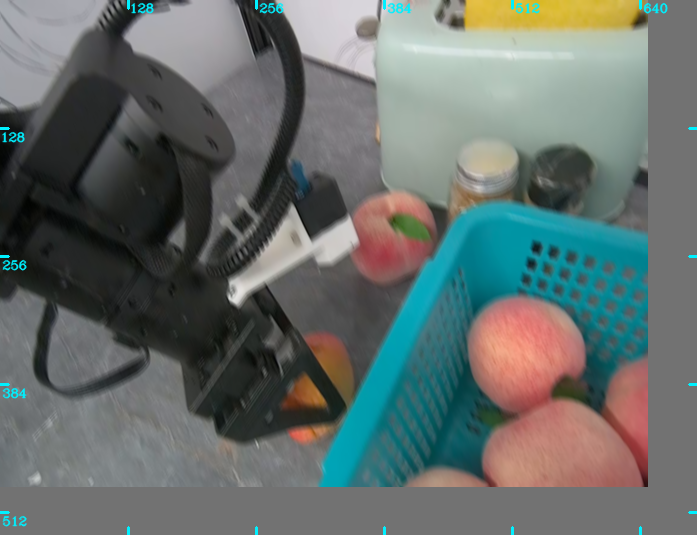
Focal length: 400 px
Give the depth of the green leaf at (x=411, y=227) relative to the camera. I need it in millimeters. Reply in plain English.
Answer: Depth: 332 millimeters.
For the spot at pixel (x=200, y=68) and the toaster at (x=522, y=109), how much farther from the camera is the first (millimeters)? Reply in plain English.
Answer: The gap is 436 millimeters.
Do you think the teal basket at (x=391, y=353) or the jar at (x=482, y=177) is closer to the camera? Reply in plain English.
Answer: The teal basket is nearer the lens.
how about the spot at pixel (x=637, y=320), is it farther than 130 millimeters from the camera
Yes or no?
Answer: Yes
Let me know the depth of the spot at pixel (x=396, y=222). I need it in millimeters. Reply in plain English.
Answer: Depth: 346 millimeters.
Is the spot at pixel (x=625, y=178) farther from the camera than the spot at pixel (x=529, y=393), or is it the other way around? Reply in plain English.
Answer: I think the spot at pixel (x=625, y=178).
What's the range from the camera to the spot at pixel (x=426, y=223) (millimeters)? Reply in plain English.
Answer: That's 342 millimeters.
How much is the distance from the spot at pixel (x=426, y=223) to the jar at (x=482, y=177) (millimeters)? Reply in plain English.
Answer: About 66 millimeters apart.
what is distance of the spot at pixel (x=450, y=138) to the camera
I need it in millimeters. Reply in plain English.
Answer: Roughly 353 millimeters.
